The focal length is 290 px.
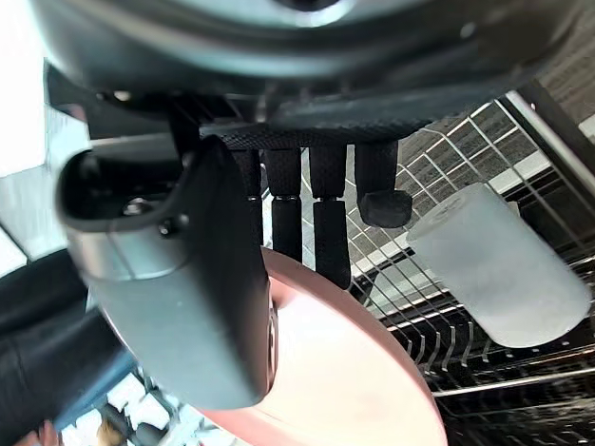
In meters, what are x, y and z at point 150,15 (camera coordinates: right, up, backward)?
(-0.018, 0.026, -0.036)

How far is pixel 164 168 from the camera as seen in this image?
1.95 inches

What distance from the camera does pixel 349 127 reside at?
95mm

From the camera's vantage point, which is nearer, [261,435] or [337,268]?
[337,268]

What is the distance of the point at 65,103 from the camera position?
48 mm

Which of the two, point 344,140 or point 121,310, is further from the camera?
point 344,140

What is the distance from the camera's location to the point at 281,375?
16.6cm

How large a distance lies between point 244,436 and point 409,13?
10.10 inches

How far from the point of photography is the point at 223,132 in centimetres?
9.3

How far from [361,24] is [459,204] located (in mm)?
225

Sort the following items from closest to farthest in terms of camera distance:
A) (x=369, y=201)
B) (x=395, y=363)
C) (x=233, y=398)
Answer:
(x=233, y=398)
(x=395, y=363)
(x=369, y=201)

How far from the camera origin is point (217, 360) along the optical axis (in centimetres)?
6.0

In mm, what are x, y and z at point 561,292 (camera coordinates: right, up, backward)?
(196, -52, -205)

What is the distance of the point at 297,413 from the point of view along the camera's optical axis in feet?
0.634

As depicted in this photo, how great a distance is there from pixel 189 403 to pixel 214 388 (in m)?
0.011

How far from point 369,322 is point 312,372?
0.233 ft

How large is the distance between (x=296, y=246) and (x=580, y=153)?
209mm

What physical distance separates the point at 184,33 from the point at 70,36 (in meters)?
0.017

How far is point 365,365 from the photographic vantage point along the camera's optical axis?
128 mm

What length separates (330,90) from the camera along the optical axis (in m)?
0.049

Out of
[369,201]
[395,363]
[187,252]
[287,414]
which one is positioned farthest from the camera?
[287,414]

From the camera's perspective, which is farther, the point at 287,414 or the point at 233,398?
the point at 287,414

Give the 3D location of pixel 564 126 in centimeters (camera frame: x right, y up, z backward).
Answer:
(18.1, 6.6, -18.9)
